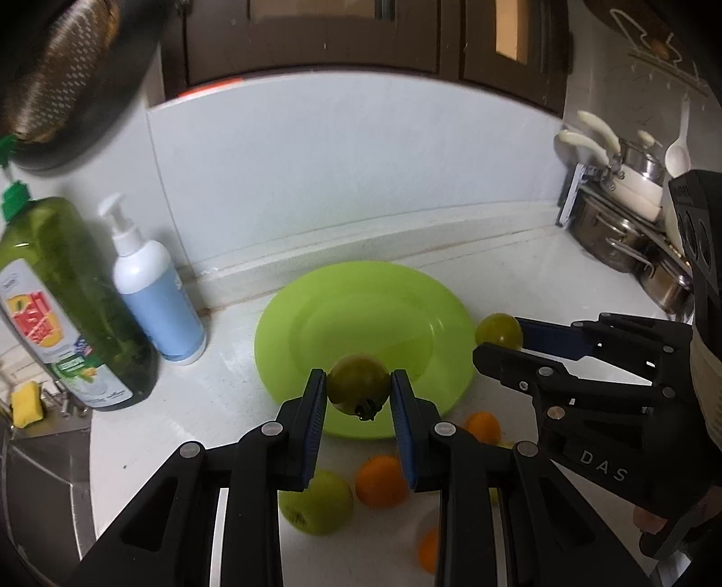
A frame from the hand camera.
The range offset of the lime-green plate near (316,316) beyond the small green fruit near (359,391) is 8 in.
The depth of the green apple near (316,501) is 5 in.
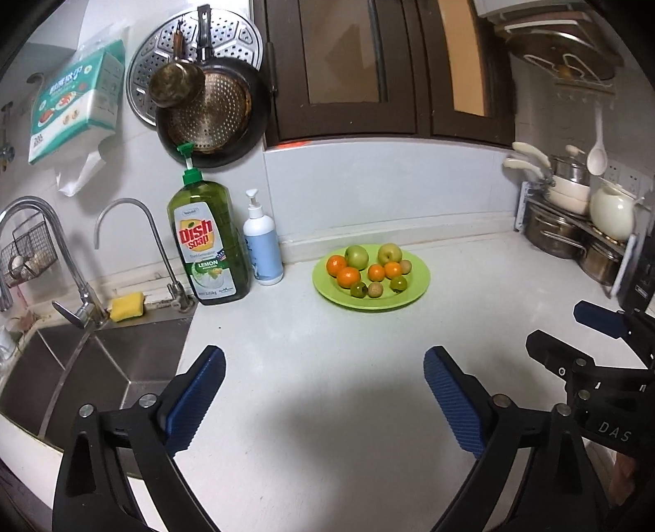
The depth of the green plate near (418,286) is 17 in.
